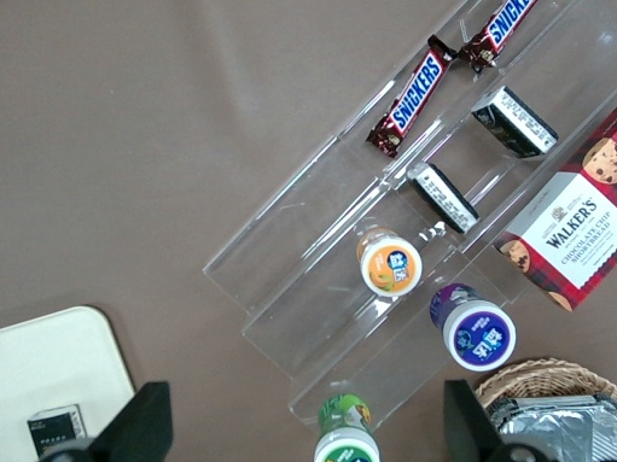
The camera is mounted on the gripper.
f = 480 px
the spot at column 464, row 356 camera distance = 36.8 cm
camera-to-spot at column 156, row 215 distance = 57.5 cm
Euclidean the spot at column 354, row 329–the spot at column 156, row 215 = 26.9 cm
the spot at column 556, row 434 depth estimate = 50.9 cm
depth reading for the spot at column 354, row 329 = 56.9 cm
the spot at column 230, row 129 depth estimate = 56.1 cm
the spot at column 464, row 356 ↔ the spot at column 126, row 326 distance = 40.7 cm
